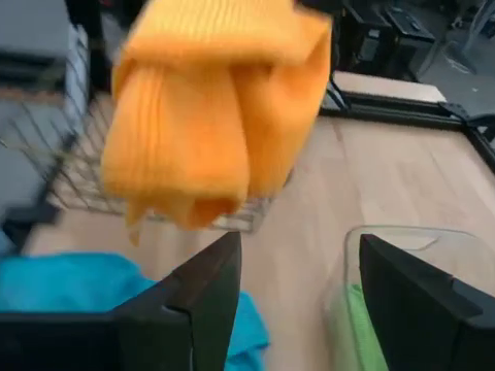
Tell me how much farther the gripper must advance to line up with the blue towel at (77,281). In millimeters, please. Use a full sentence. To be level with the blue towel at (77,281), the gripper must still advance 178 millimeters.
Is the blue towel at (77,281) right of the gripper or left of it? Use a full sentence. The side of the gripper that the blue towel at (77,281) is on is the left.
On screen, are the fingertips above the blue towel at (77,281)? Yes.
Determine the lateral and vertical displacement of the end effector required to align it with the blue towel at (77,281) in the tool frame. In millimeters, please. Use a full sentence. Aligning the claw with the blue towel at (77,281) in the gripper's own frame takes 202 millimeters to the left and 147 millimeters down.
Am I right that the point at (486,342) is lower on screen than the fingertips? Yes.
